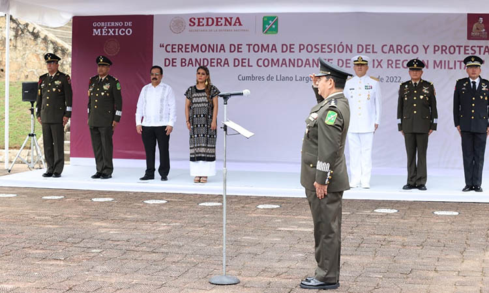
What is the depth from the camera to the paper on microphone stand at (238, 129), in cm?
472.3
